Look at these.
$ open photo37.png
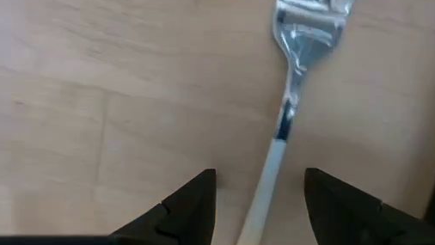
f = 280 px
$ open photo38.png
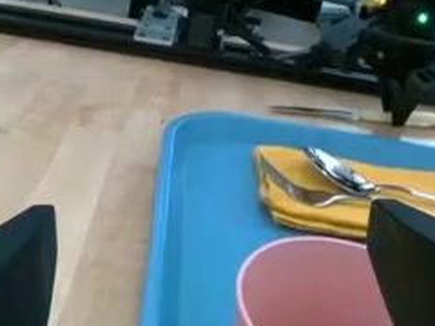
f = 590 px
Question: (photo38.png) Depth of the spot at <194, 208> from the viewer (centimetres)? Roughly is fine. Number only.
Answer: 44

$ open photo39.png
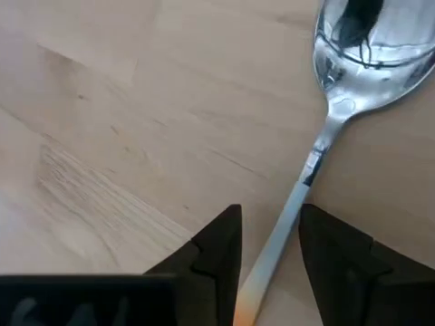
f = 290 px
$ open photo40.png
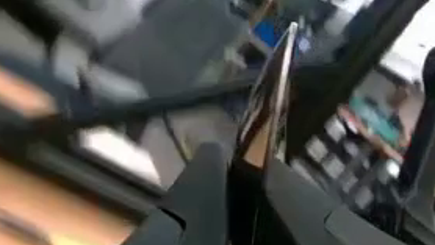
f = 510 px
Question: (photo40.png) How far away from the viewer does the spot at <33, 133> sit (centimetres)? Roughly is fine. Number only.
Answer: 43

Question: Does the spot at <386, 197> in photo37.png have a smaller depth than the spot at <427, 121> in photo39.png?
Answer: No.

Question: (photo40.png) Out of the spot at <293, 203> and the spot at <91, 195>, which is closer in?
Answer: spot at <293, 203>

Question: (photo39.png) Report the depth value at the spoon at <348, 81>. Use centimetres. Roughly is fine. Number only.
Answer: 8

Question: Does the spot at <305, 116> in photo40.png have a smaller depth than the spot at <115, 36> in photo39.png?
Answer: No.

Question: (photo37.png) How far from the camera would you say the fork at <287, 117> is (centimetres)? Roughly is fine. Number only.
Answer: 11

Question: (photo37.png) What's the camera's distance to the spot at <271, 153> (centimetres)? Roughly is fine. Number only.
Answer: 11

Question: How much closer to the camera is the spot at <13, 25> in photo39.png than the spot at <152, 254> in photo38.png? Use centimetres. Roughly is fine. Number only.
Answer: 20

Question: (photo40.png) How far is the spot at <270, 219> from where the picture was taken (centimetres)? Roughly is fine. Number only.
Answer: 8

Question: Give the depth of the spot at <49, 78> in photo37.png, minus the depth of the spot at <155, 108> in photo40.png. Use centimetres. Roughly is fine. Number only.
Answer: -34

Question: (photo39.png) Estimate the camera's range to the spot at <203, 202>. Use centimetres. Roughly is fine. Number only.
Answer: 10

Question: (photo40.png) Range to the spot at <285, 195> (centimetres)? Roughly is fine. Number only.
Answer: 8

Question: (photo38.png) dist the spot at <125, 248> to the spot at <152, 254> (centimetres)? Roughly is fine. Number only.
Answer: 4

